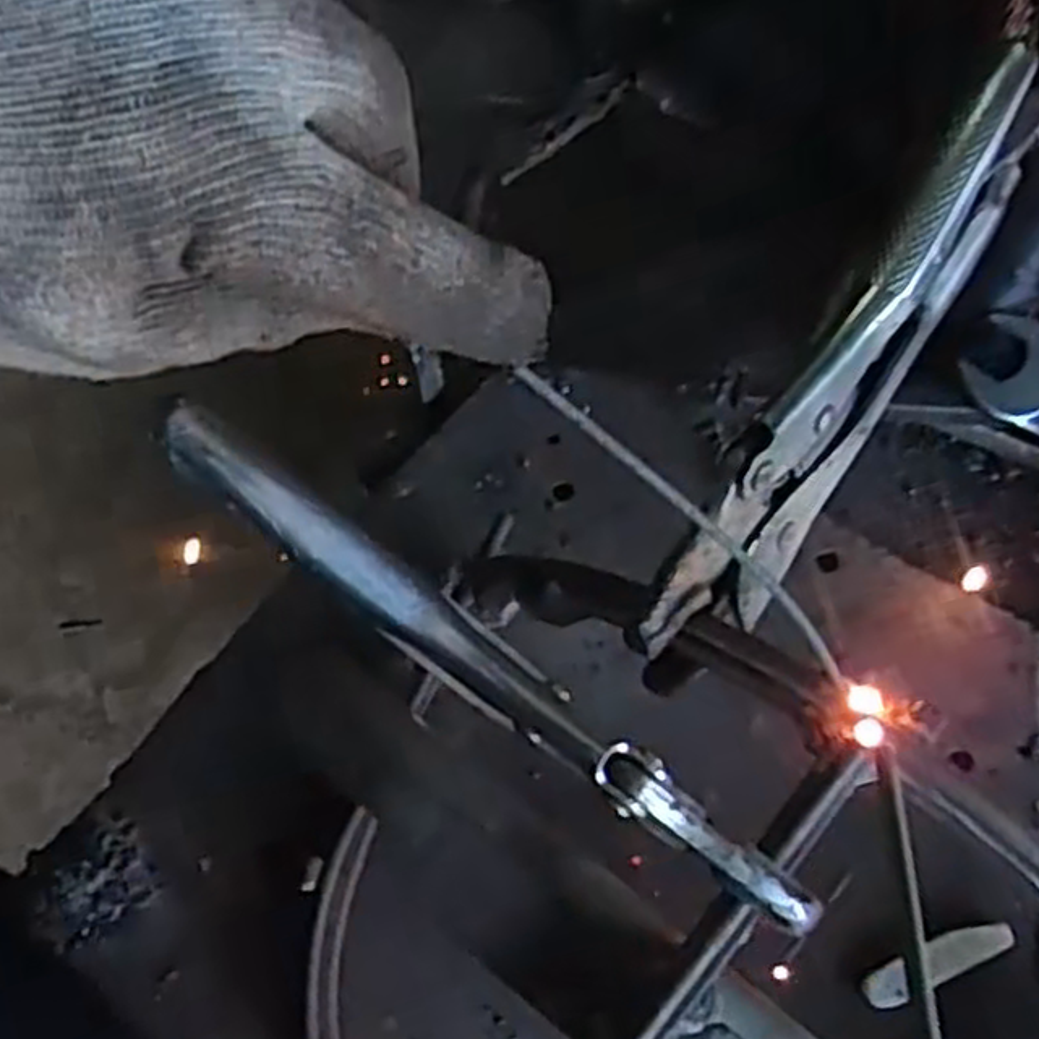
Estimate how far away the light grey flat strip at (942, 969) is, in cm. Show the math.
Endpoints: (864, 999), (1009, 925)
Actual span: about 5.0 cm
Span in the image = sqrt((1009 - 864)^2 + (999 - 925)^2) = 163 px
Focal length: about 1150 px
Distance from the camera = focal length * actual span / span in the image = 1150 * 5.0 / 163 = 35.3 cm
